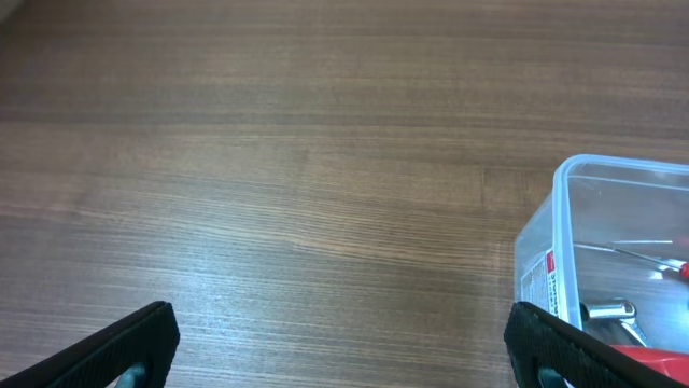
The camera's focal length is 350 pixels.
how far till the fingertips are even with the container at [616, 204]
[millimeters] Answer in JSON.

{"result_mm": 128}

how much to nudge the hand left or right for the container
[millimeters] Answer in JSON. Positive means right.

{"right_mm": 176}

